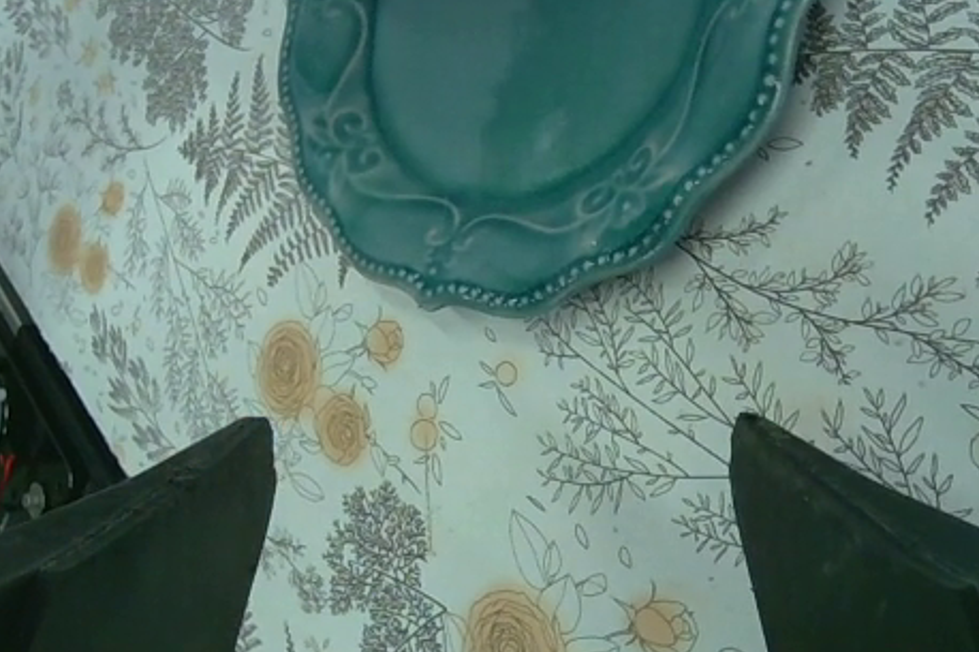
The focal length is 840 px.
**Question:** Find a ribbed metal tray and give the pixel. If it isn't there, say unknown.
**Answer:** unknown

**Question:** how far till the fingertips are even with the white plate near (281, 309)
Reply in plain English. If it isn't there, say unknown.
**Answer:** unknown

